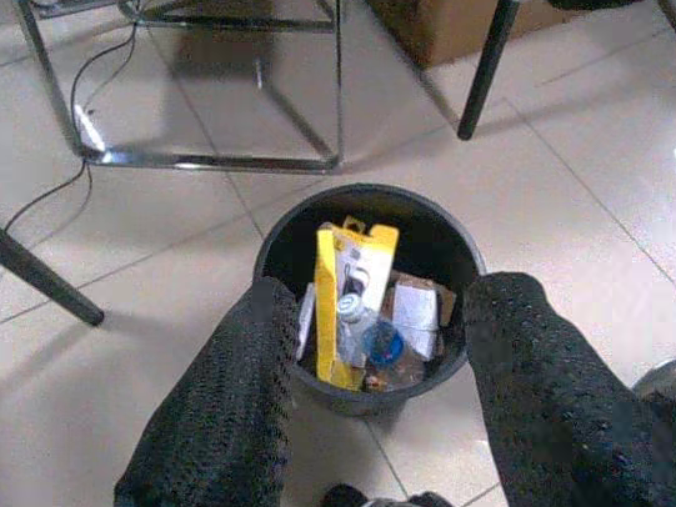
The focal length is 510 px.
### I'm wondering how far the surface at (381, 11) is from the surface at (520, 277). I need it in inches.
around 41.2 in

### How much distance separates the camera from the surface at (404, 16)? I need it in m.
around 0.955 m

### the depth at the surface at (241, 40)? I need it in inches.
around 39.3 in

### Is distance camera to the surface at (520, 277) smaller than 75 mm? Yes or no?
no

